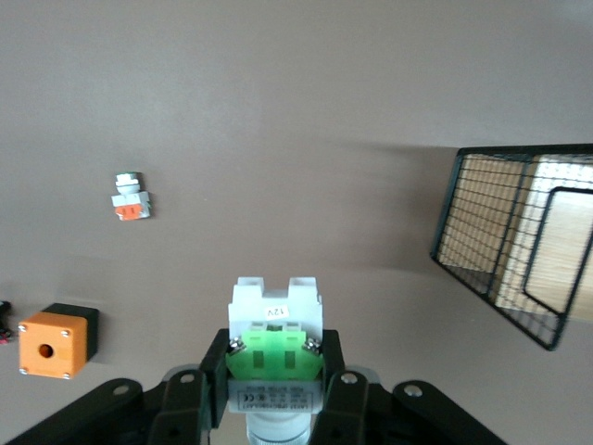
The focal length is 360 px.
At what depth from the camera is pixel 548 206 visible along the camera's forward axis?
0.978ft

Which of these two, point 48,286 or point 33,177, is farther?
point 48,286

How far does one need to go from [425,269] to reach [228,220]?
0.289 meters

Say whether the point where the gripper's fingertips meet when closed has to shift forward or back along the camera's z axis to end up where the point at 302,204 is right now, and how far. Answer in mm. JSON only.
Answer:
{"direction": "forward", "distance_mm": 333}

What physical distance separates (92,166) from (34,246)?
0.151 metres

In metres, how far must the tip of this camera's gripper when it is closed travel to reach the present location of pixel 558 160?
0.316

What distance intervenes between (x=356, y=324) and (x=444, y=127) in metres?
0.301

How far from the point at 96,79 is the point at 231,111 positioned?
18.2 centimetres

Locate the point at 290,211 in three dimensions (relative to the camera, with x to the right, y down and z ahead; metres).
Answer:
(-0.012, -0.020, 0.500)

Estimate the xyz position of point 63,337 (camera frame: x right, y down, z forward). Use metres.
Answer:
(-0.317, 0.150, 0.478)

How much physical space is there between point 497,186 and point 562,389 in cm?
36.4

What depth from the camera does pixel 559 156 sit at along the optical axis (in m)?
0.313

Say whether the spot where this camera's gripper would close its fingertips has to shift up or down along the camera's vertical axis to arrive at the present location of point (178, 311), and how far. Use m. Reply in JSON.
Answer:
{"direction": "down", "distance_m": 0.063}

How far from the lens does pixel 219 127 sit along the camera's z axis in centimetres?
47.9

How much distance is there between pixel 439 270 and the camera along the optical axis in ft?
1.684

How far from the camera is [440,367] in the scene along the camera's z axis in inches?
21.39

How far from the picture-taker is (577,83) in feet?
1.511

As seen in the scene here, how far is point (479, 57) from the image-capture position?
0.456 m

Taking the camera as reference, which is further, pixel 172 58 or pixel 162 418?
pixel 172 58

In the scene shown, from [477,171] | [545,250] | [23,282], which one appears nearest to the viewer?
[545,250]

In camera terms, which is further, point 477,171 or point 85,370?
point 85,370

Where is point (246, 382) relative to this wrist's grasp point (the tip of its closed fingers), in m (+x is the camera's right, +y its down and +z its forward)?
(-0.010, -0.002, -0.027)

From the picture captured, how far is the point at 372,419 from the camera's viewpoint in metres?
0.106

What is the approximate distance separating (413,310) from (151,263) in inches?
15.28

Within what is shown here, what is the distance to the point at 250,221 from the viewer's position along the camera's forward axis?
50.3cm

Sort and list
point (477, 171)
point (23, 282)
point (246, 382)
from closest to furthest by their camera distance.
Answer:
point (246, 382) < point (477, 171) < point (23, 282)

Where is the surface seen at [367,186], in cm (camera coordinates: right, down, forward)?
(9.3, -5.4, 49.1)
